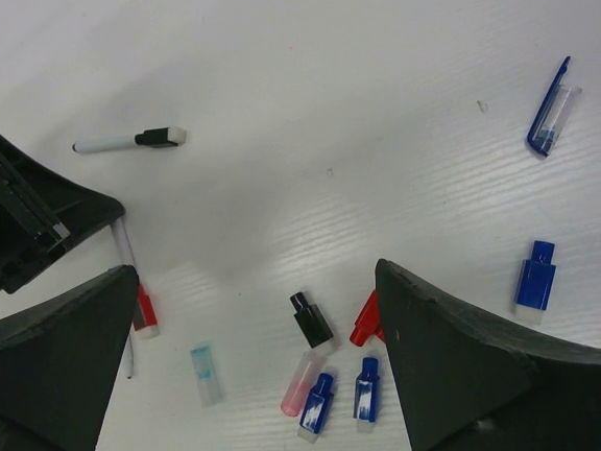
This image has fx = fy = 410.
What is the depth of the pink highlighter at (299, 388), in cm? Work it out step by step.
Actual size ≈ 4.3 cm
Opposite edges: (286, 415), (317, 353)
Size in pixels = √((317 − 286)² + (415 − 353)²) = 69 px
Depth = focal length × actual size ÷ size in pixels = 410 × 4.3 ÷ 69 = 25.6 cm
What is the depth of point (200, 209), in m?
0.30
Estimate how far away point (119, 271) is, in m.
0.13
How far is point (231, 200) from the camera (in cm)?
28.6
